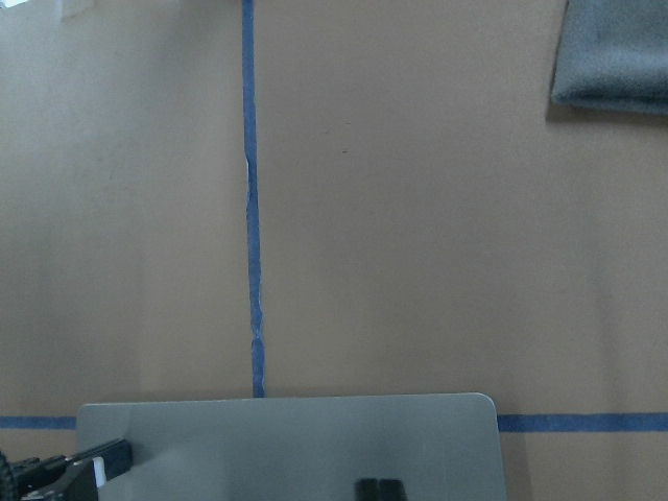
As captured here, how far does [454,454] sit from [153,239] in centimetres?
27.2

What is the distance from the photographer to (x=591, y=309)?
283 millimetres

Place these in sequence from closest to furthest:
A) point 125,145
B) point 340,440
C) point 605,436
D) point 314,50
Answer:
1. point 605,436
2. point 340,440
3. point 314,50
4. point 125,145

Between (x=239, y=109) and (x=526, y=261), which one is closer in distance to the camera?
(x=526, y=261)

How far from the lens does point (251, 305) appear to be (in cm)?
35.2

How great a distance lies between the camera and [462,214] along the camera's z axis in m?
0.315

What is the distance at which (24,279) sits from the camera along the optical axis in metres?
0.424

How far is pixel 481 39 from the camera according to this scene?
0.331 m

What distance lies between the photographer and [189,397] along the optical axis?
0.354m

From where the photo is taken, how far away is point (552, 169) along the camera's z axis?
303 millimetres

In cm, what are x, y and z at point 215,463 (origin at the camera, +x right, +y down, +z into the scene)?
(-8.2, 14.7, 33.0)

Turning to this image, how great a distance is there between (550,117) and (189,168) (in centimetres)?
26.8

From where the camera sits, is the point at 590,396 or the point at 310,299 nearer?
the point at 590,396

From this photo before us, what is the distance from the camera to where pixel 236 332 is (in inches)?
13.85

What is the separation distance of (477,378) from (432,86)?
0.198 meters

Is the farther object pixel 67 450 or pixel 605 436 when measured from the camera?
pixel 67 450

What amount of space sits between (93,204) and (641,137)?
41.2cm

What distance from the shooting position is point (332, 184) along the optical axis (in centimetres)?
34.8

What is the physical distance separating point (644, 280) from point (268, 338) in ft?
0.785

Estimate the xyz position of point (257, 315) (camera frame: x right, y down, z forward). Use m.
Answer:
(-0.056, 0.048, 0.349)

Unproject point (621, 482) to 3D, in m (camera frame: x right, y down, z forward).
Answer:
(0.157, 0.129, 0.264)

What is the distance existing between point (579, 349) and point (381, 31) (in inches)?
10.05

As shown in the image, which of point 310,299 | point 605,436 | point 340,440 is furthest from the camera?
point 310,299
